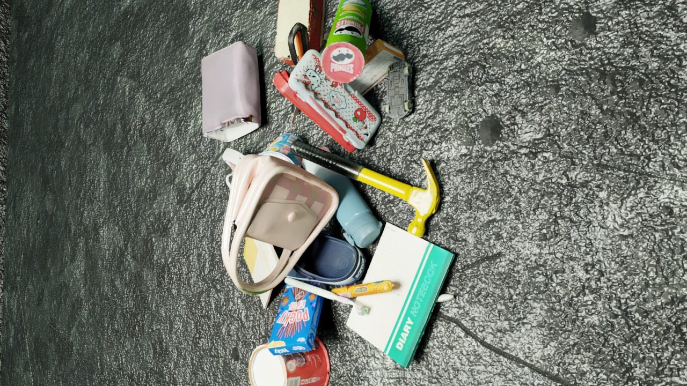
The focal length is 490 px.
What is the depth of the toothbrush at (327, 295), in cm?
92.3
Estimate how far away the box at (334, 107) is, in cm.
89.4
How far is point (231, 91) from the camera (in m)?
1.109
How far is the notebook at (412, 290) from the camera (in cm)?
86.0
